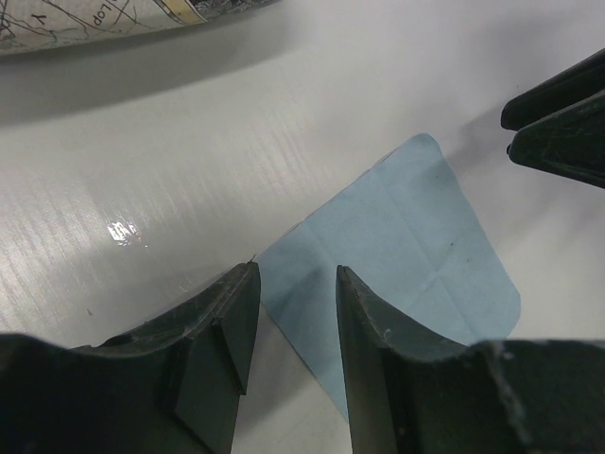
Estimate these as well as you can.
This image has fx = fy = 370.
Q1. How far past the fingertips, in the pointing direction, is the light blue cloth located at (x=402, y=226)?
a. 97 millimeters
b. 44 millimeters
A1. b

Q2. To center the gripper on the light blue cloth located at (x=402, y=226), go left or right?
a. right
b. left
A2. a

